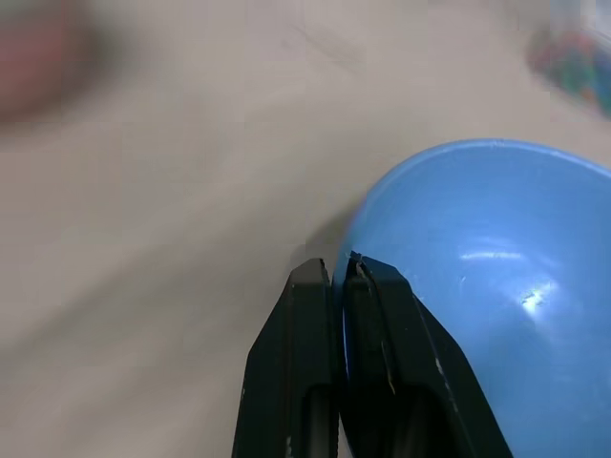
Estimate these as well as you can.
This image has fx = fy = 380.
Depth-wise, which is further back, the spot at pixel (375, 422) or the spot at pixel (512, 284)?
spot at pixel (512, 284)

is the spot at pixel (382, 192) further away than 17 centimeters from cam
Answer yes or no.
No.

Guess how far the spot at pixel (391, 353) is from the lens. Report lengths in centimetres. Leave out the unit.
6.3

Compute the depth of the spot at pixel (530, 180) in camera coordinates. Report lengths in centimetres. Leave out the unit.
13.2

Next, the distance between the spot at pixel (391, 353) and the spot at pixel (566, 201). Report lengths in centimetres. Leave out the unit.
11.2

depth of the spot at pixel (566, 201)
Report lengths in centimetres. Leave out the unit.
13.4

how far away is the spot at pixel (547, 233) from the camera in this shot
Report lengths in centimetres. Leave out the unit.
14.1

